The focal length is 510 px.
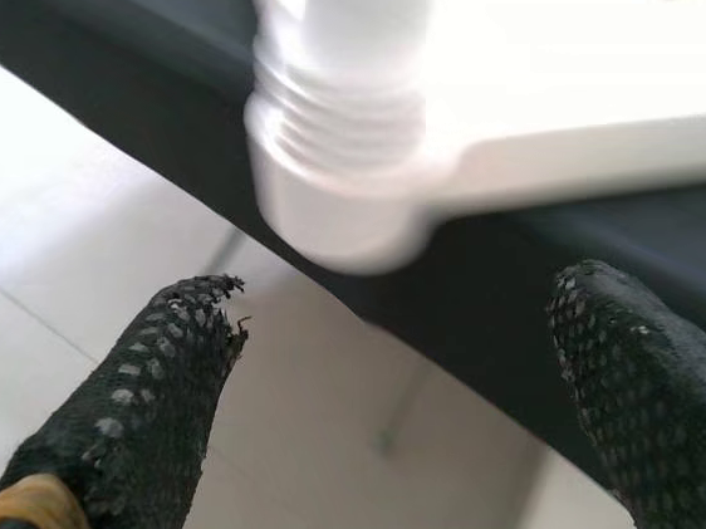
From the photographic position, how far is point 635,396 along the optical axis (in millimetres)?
72

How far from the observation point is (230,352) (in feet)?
0.31

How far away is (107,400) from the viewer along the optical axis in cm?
6.2

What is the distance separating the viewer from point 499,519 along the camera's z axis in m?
0.81

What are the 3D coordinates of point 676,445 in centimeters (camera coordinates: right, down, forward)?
(4.1, 2.3, 6.4)

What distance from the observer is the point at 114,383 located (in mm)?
64

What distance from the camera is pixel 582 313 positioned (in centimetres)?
8.6

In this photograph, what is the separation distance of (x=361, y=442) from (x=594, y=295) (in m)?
0.81

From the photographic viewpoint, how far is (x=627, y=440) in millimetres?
74

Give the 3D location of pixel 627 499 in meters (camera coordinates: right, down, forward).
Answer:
(0.040, 0.034, 0.074)

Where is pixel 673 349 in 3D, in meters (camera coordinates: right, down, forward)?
(0.042, 0.011, 0.068)

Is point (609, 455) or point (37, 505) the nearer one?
point (37, 505)

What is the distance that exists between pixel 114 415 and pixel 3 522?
14 millimetres

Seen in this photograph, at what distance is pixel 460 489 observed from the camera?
82.4 centimetres

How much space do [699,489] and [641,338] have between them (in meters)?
0.02

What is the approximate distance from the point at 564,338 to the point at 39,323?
99.4 cm

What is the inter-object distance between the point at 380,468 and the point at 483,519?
0.18 meters

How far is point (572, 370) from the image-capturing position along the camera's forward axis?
8.9 centimetres

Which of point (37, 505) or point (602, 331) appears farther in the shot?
point (602, 331)
